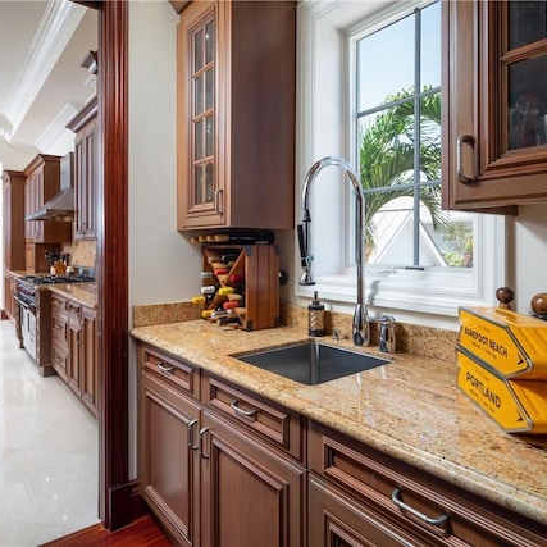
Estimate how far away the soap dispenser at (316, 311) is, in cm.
173.0
